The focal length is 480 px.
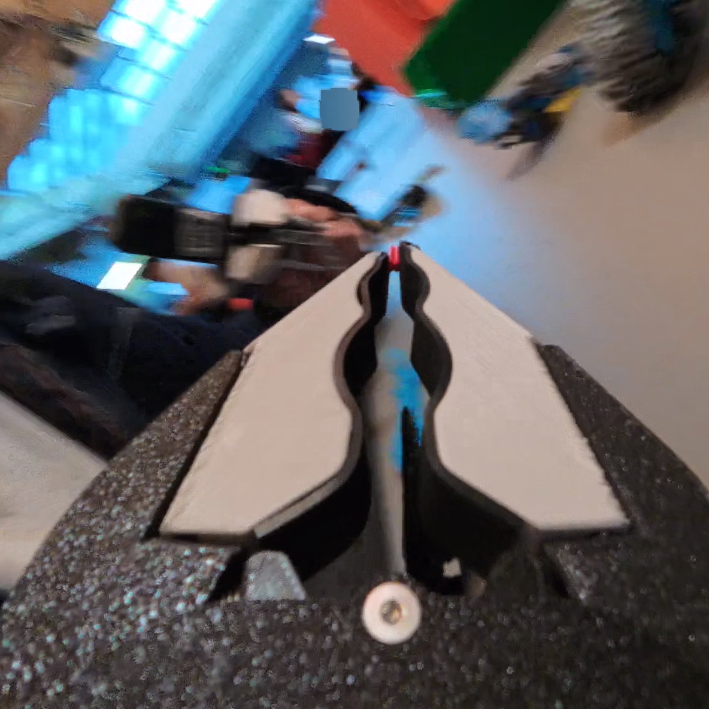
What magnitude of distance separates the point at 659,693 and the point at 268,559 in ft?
0.142

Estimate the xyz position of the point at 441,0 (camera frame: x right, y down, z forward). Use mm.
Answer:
(144, -582, 719)

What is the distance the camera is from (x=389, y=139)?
3.485ft

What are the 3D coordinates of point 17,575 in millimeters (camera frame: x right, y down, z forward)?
(-190, 123, 312)

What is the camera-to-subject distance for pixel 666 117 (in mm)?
258

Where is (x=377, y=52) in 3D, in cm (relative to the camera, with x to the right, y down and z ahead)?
(5.0, -61.7, 91.7)

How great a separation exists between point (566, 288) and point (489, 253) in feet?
0.349

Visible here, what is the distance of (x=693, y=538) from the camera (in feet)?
0.202

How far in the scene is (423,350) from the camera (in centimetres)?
10.4

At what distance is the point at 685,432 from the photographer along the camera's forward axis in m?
0.159

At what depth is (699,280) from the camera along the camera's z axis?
0.183 metres

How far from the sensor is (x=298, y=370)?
9.1 cm

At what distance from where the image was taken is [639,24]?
24.2 cm

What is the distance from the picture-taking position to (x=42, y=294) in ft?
1.428
